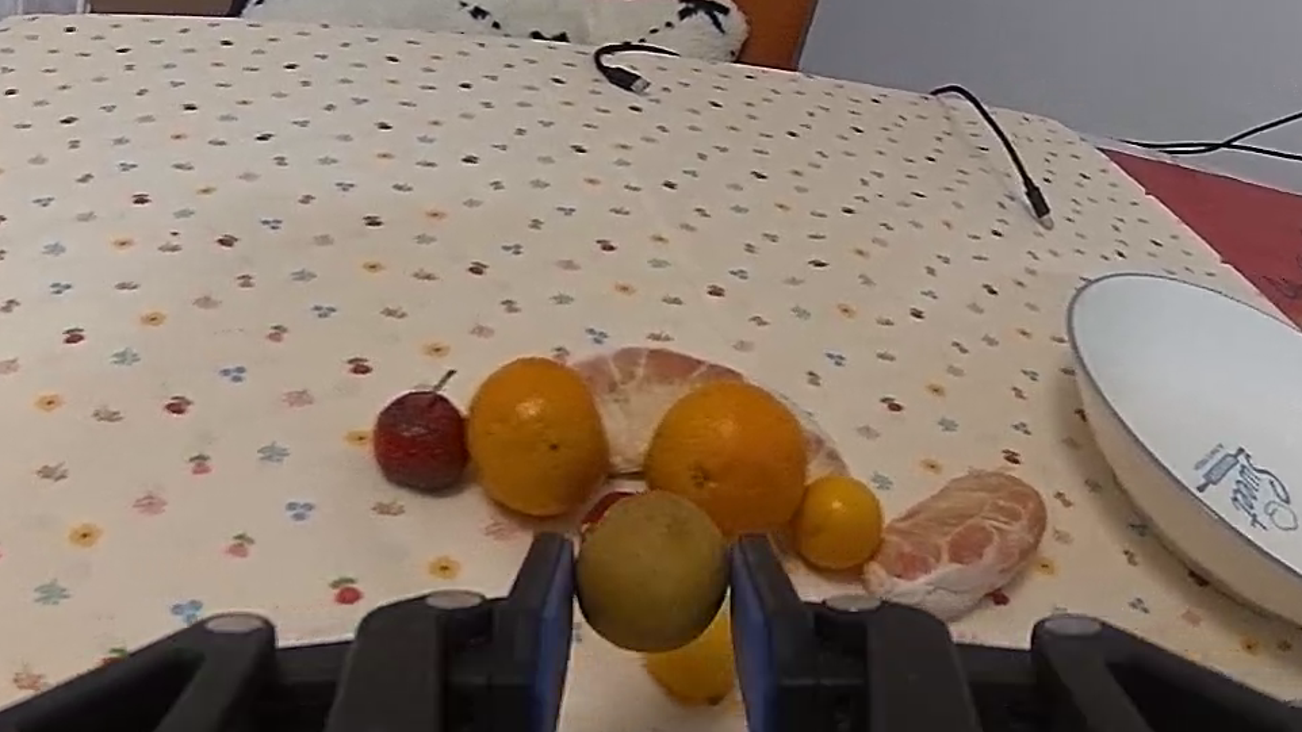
For the small yellow-orange fruit at (839, 522), the stationary target, which direction must the red fruit at (422, 441) be moved horizontally in the image?
right

Relative to the round green-brown fruit at (653, 570), is the small yellow-orange fruit at (839, 522) closer to or farther from the camera?
farther

camera frame: the location of the red fruit at (422, 441) relative to the round green-brown fruit at (653, 570), as left/right, up/down, forward/back distances? (Unit: cm)
left by 5.8, up by 0.6, forward by 10.2

